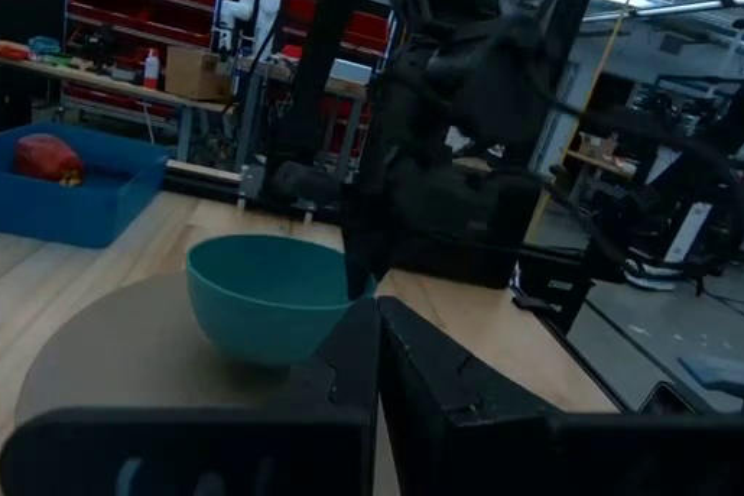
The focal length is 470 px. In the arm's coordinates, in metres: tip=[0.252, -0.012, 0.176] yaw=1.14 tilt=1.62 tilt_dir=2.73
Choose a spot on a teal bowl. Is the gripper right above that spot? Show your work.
Teal bowl: pixel (267, 279)
Where the gripper would land: below the image
Offset right in the image ≈ -0.050 m
Offset up in the image ≈ 0.307 m
Image right, in the arm's axes = (cos(yaw), sin(yaw)) = (cos(1.14), sin(1.14)) = (0.418, 0.909)
Image up, in the arm's axes = (-sin(yaw), cos(yaw)) = (-0.909, 0.418)
Move = offset right × image right + offset up × image up = -0.050 × (0.418, 0.909) + 0.307 × (-0.909, 0.418) = (-0.300, 0.083) m
New position = tip + move = (0.252, -0.012) + (-0.300, 0.083) = (-0.048, 0.071) m
Length of the move = √((-0.300)² + 0.083²) = 0.311 m
Lined up (within 0.02 m)? 0.311 ≥ 0.02, so no
